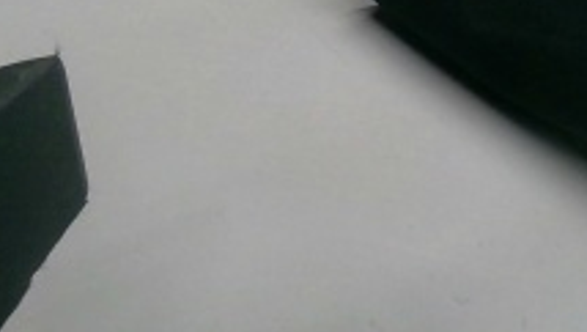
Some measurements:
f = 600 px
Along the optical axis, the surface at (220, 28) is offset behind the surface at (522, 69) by 0.035 metres.
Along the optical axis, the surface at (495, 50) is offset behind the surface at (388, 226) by 0.037 metres.
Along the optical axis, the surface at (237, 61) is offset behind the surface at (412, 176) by 0.035 metres.
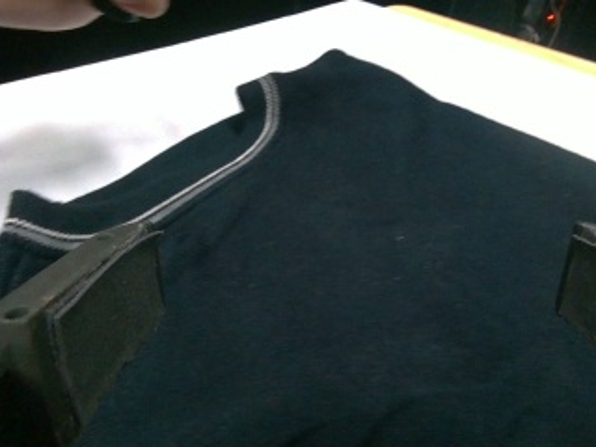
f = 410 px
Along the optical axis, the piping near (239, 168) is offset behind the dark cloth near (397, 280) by 0.059 metres.
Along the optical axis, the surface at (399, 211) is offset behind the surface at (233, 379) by 0.069 metres.
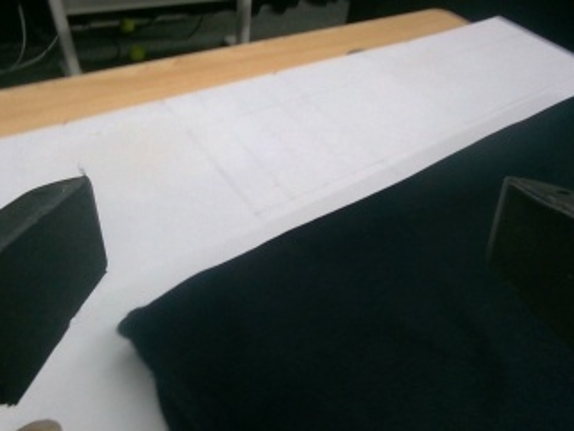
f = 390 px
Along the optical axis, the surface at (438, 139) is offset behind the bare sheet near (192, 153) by 0.061 metres.
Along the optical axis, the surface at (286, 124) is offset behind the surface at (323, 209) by 0.061 metres.
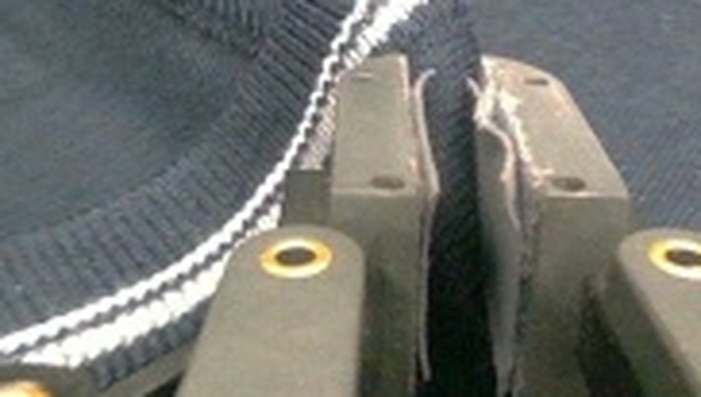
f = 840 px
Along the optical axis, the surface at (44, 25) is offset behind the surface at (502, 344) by 0.075 metres.
